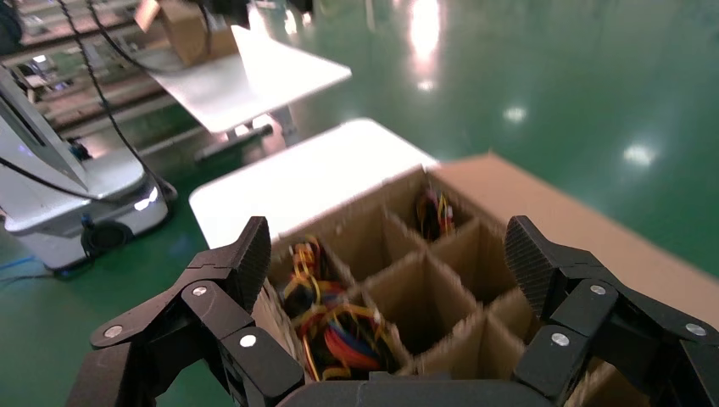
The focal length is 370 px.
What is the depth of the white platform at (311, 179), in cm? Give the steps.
Real size ≈ 59.4 cm
Endpoints: (201, 227), (404, 140)
Apparent size = √((404 - 201)² + (227 - 140)²) = 221 px
Distance = focal length × real size / apparent size = 370 × 59.4 / 221 = 99.4 cm
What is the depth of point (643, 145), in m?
1.902
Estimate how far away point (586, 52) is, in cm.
277.2
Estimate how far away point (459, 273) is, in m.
0.462
